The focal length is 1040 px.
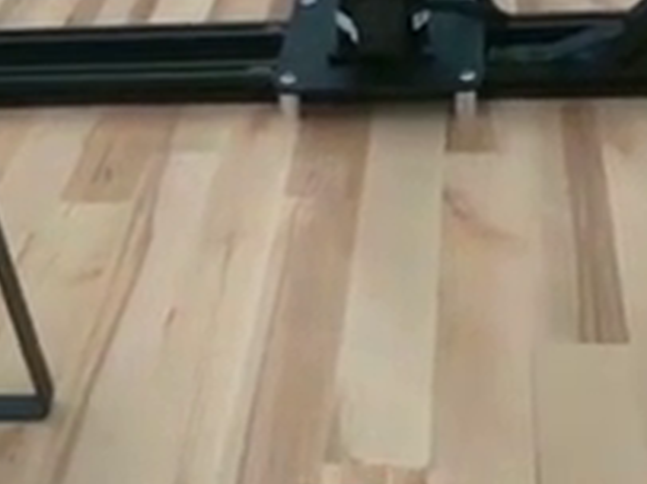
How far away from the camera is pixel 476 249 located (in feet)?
1.78

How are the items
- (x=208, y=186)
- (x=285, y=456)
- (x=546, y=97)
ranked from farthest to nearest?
1. (x=546, y=97)
2. (x=208, y=186)
3. (x=285, y=456)

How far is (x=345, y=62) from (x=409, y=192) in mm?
117

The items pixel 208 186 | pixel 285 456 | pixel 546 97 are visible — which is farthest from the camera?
pixel 546 97

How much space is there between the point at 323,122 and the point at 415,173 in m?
0.08

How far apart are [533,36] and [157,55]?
24.7cm

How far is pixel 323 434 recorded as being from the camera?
0.45m

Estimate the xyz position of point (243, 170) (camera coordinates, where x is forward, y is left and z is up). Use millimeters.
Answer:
(616, 48, 41)

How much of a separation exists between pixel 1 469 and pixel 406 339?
19.6 cm

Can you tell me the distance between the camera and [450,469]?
0.43 metres

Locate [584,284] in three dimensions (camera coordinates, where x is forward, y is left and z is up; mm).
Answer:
(515, -127, -22)

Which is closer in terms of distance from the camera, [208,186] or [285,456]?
[285,456]

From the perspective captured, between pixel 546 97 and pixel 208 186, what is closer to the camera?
pixel 208 186

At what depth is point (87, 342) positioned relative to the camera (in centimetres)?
50.3

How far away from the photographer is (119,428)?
456mm

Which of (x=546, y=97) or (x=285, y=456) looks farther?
(x=546, y=97)

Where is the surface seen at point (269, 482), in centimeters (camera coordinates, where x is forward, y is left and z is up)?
(42.6, 2.3, -10.1)

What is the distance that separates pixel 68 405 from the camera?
0.47 m

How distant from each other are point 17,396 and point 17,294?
70 millimetres

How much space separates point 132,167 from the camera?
0.62 meters

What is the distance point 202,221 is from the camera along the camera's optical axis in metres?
0.58

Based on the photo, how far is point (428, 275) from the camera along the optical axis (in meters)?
0.53

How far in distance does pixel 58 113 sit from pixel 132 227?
0.15 m
